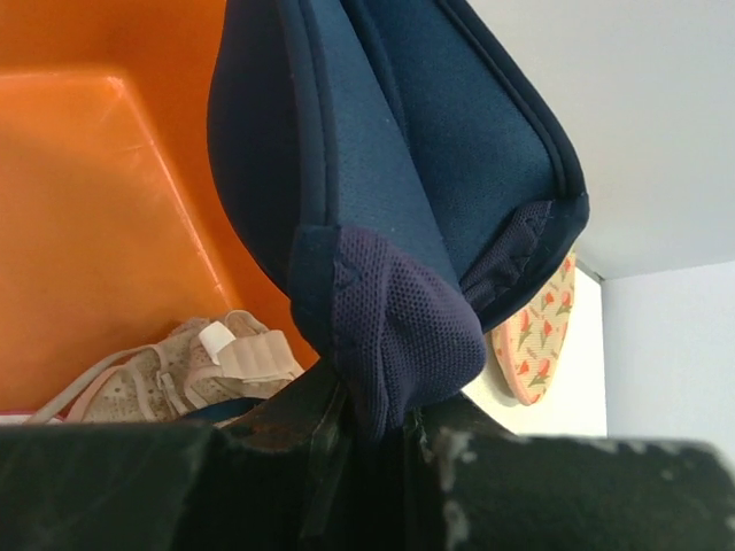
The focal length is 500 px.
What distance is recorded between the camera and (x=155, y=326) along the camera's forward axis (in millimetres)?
322

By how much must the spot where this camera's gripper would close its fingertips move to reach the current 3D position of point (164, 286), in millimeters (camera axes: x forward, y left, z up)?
(183, 137, 12)

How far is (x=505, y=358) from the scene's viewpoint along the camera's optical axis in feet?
1.831

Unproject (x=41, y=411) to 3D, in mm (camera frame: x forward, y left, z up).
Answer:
(262, 165, -70)

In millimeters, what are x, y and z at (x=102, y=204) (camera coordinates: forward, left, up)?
(316, 162, 43)

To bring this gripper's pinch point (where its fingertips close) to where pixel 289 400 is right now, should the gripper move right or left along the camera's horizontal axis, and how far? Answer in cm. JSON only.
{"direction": "left", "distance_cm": 1.9}

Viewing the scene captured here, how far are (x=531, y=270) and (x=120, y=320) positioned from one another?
0.279 metres

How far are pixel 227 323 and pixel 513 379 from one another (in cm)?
36.9

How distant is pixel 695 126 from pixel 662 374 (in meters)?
0.512

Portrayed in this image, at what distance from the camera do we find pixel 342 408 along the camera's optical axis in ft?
0.281

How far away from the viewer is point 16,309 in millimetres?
275

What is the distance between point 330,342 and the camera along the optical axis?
0.249 ft

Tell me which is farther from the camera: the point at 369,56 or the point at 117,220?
the point at 117,220

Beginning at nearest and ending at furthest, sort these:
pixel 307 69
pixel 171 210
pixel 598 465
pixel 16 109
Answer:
pixel 598 465 → pixel 307 69 → pixel 16 109 → pixel 171 210

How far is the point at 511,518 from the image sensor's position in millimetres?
29

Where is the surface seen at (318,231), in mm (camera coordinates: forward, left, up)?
(75, 7, 7)

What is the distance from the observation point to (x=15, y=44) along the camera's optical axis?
273mm

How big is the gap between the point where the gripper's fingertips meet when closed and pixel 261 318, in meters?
0.223

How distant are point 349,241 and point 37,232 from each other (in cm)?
28.1

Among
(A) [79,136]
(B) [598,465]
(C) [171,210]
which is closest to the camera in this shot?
(B) [598,465]

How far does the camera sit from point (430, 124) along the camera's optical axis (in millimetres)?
99

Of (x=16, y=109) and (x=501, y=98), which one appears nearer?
(x=501, y=98)

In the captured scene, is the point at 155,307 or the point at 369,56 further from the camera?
the point at 155,307

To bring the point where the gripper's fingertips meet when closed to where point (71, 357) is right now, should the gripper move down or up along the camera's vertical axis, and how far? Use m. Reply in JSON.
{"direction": "down", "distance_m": 0.027}

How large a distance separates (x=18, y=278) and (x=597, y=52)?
1.582 feet

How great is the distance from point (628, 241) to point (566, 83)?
1.386 ft

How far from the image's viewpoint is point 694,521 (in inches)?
1.09
